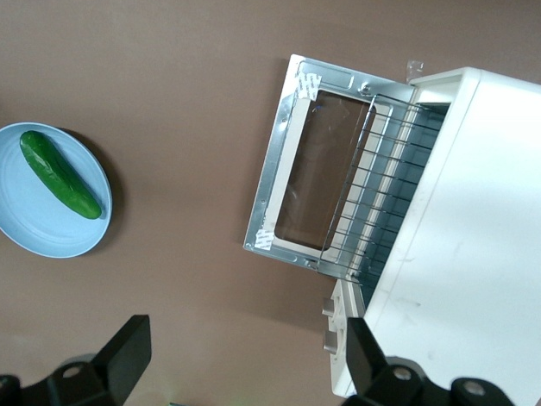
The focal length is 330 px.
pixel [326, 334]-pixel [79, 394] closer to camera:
pixel [79, 394]
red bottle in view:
No.
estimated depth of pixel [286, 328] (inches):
23.4
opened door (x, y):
[319, 180]
